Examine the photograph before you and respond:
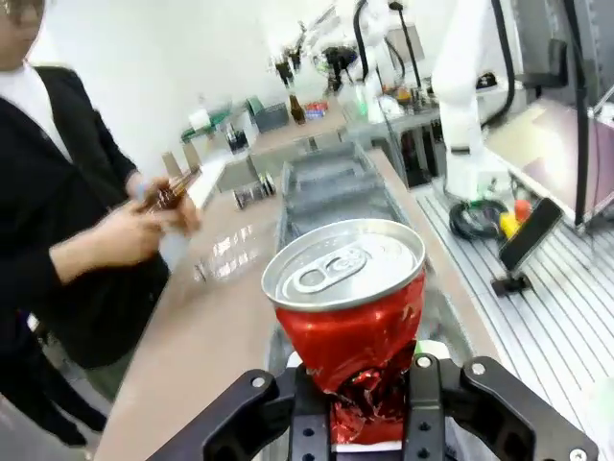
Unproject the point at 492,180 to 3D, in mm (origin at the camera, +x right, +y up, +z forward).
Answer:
(531, 160, 896)

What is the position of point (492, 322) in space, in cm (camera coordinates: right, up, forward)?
(34.7, -16.2, 57.6)

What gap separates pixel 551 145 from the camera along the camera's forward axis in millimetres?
870

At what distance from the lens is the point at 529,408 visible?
0.071 meters

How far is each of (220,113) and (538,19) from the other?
10.876ft

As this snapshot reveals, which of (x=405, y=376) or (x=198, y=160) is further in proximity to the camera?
(x=198, y=160)

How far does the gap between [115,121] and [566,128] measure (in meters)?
2.625

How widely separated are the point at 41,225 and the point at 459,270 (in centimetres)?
87.7

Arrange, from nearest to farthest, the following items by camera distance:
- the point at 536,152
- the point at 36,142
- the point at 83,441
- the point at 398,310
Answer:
1. the point at 398,310
2. the point at 36,142
3. the point at 536,152
4. the point at 83,441

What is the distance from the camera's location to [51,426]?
1.055 m

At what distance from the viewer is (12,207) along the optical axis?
1.536 ft

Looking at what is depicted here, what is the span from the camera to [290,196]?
2.569 feet

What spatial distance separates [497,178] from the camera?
0.894m

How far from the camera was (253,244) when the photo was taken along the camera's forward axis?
0.807 meters

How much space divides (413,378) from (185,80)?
11.724 ft

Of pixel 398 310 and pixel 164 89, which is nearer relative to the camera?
pixel 398 310

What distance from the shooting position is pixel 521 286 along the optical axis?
24.09 inches

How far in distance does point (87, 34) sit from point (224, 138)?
149.9 centimetres

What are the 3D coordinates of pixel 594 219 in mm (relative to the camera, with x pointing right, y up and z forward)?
(716, 41, 657)

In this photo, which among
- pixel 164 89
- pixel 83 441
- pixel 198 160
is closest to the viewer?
pixel 83 441

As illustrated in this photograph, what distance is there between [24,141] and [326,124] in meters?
1.778

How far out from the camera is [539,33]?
260.0 cm

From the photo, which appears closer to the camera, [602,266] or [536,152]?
[602,266]
